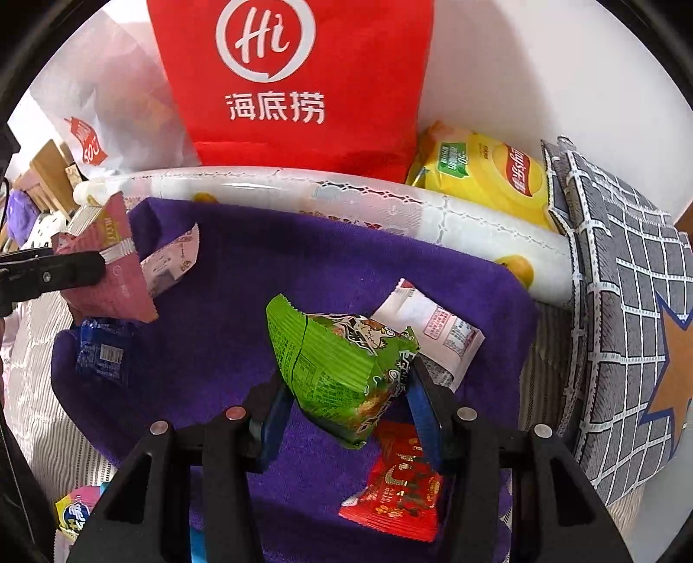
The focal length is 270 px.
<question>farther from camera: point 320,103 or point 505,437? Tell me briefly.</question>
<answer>That would be point 320,103.</answer>
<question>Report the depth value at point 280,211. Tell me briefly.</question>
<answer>I'd say 7.1 inches.</answer>
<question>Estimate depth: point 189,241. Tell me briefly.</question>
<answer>Estimated at 7.4 inches.</answer>
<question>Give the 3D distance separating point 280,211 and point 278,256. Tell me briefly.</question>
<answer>I'd say 1.3 inches.</answer>
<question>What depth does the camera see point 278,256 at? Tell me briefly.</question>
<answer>I'd say 7.5 inches.</answer>
